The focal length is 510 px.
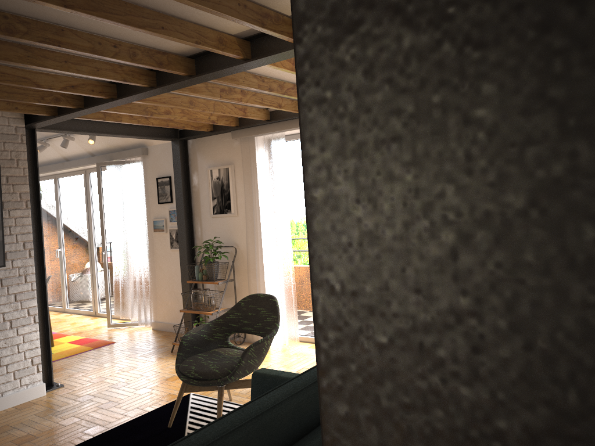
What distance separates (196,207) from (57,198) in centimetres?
348

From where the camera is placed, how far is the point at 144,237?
6.70m

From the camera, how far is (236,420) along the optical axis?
1.79 meters

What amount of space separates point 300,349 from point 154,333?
2.18 m

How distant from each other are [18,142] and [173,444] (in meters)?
3.68

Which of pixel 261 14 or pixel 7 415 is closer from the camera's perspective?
pixel 261 14

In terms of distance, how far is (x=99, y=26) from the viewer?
267 centimetres

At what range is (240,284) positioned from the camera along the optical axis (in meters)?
5.78

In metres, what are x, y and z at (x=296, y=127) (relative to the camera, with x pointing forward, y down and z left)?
(5.14, -0.74, 0.01)

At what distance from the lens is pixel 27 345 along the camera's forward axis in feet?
14.4

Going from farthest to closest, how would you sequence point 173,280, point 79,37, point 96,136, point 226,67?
point 96,136
point 173,280
point 226,67
point 79,37

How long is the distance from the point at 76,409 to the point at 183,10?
3239mm

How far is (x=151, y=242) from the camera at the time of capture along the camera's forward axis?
6.62 metres

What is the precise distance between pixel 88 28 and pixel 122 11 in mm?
458

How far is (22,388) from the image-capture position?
4.34 m

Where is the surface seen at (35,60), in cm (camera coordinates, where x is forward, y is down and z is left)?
(288, -79, 146)

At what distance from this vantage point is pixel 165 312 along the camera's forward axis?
656cm

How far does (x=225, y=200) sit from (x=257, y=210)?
50cm

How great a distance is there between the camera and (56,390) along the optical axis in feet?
15.0

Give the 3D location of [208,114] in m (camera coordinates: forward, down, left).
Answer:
(5.18, -0.87, 0.90)

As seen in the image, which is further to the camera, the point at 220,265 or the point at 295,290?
the point at 220,265

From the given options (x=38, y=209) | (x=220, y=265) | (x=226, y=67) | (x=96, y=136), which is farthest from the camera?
(x=96, y=136)

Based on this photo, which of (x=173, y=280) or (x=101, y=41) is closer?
(x=101, y=41)
